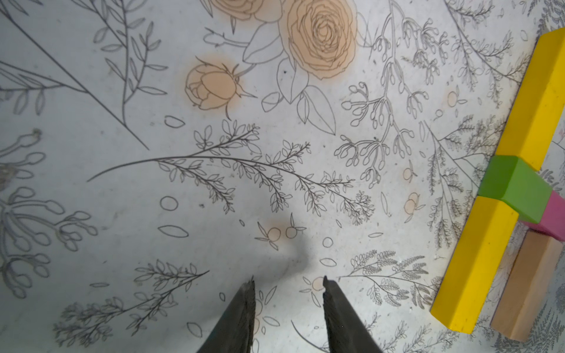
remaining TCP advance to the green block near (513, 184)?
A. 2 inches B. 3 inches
A. 2 inches
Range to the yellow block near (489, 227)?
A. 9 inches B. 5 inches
B. 5 inches
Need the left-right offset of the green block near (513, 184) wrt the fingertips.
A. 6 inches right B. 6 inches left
A. 6 inches right
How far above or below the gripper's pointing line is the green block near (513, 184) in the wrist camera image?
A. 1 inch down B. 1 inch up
B. 1 inch up
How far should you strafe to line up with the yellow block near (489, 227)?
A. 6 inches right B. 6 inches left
A. 6 inches right
